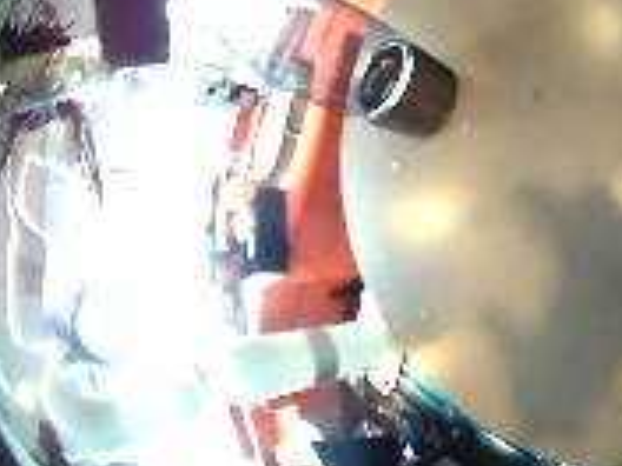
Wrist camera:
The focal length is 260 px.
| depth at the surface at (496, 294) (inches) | 8.7 |
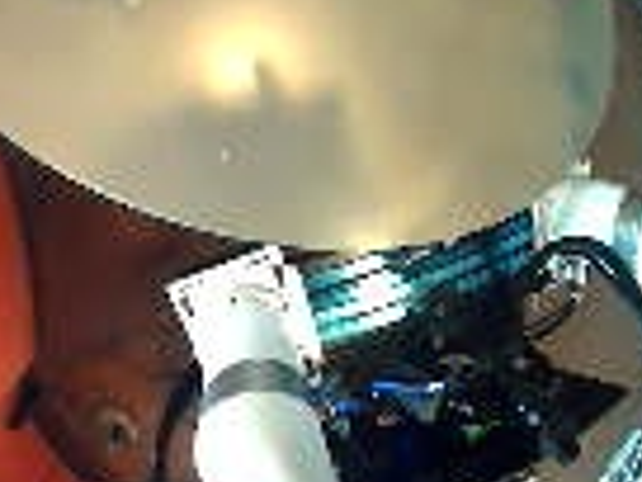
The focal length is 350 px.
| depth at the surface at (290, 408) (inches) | 9.1 |
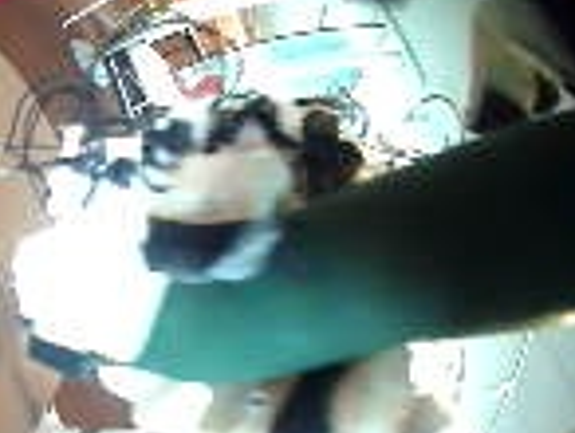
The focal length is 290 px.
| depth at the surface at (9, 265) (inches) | 12.1 |
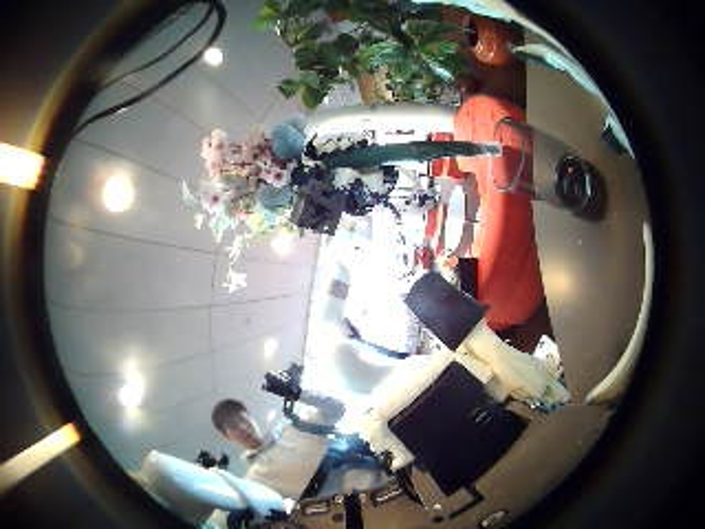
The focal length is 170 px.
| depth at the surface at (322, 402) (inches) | 22.0 |
